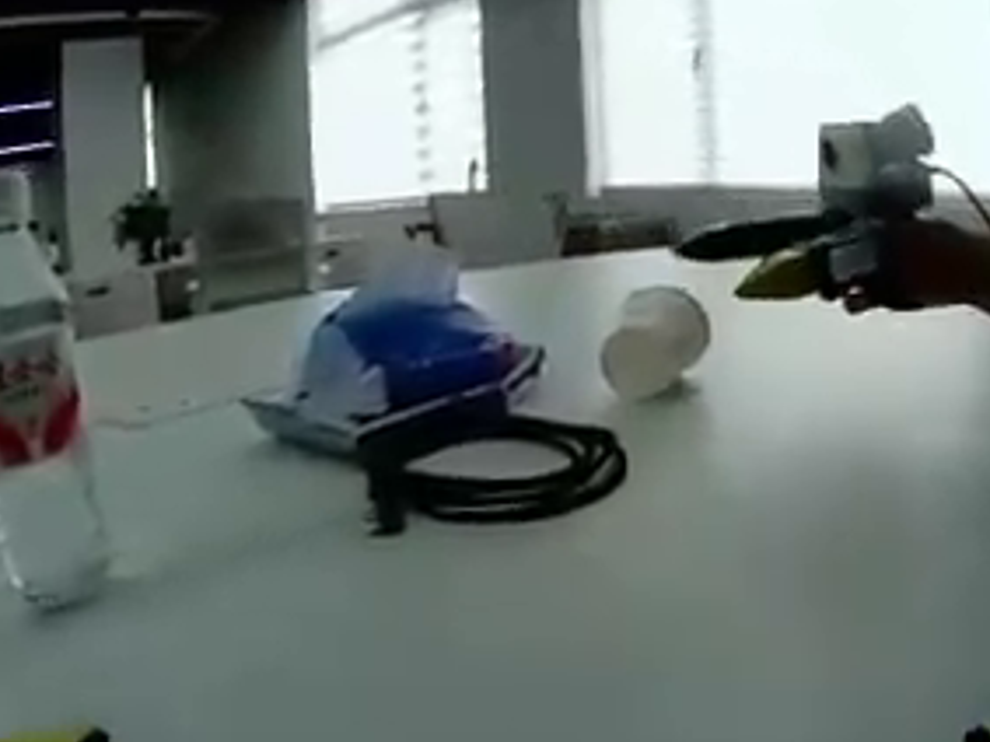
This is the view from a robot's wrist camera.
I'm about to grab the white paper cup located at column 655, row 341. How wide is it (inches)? Just about 3.6 in.
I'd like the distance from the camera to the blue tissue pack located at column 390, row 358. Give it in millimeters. It's 453 mm away.
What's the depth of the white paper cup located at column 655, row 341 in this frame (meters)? Estimated at 0.514 m.
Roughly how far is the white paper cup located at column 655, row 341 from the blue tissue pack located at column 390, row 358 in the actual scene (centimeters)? 18.4 cm or so.
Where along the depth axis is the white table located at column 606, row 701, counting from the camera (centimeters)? I'd estimate 20.7 cm.
